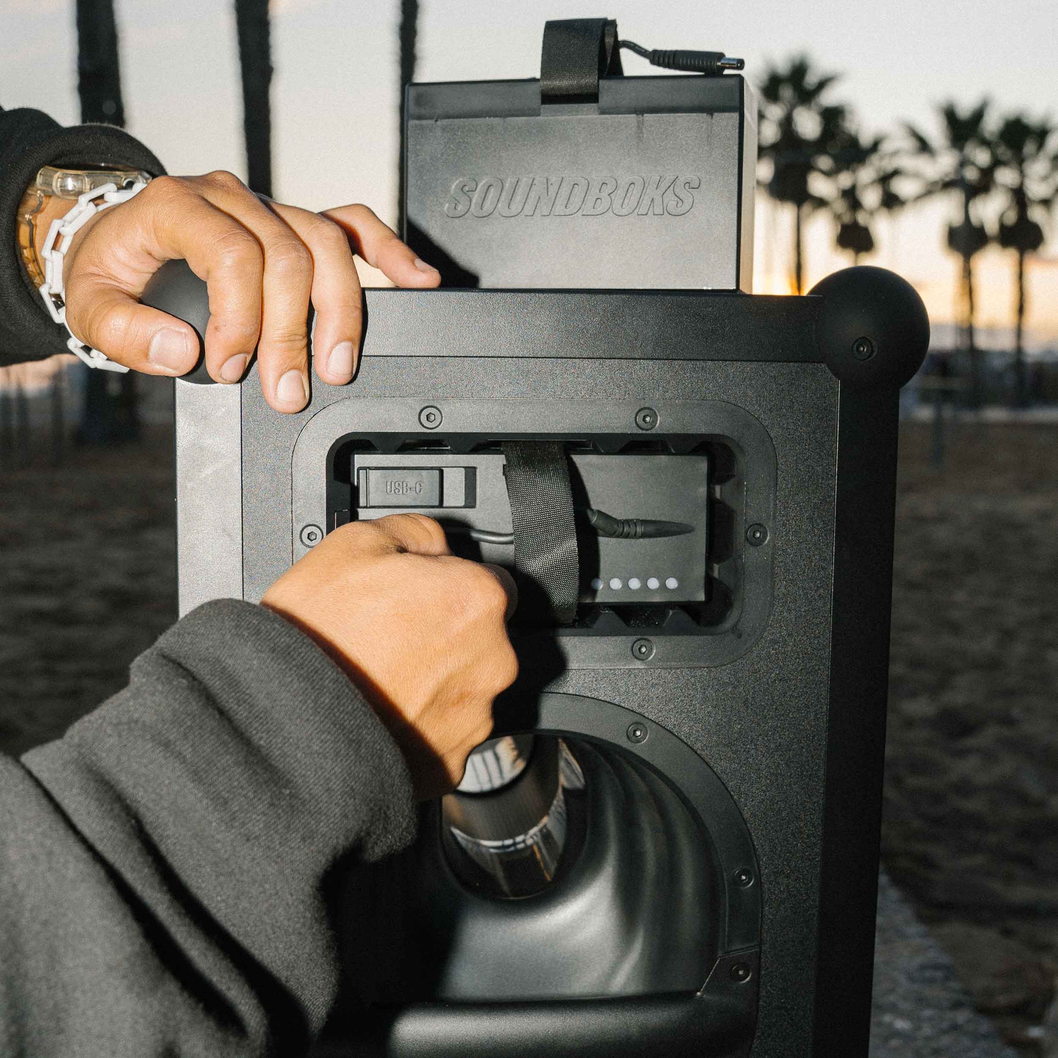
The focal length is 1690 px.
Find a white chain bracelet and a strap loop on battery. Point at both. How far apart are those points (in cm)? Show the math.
White chain bracelet: at (59, 255), depth ≈ 77.6 cm
Strap loop on battery: at (542, 529), depth ≈ 68.8 cm
Gap in the image plane ≈ 25.4 cm
Depth gap = 77.6 − 68.8 = 8.8 cm
Total distance = √(gap in the image plane² + depth gap²) = √(25.4² + 8.8²) = 26.9 cm
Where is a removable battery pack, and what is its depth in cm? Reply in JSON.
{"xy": [583, 183], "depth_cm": 74.9}
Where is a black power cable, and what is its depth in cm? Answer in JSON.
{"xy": [596, 524], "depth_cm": 71.0}
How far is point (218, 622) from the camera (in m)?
0.603
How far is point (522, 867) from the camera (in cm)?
84.6
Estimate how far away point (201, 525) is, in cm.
70.7
